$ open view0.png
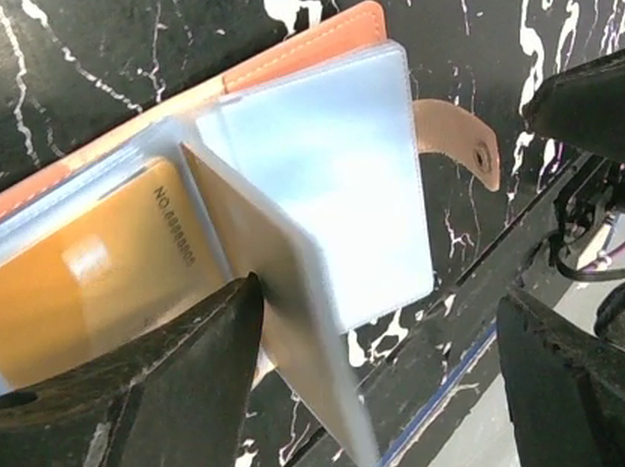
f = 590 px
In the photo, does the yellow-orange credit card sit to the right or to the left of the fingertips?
Left.

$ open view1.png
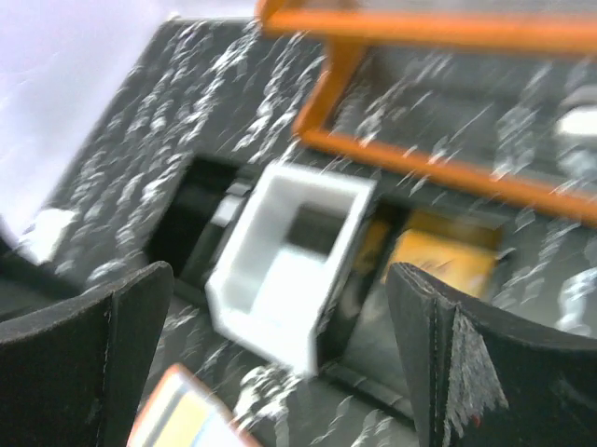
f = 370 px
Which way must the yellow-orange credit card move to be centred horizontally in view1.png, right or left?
Left.

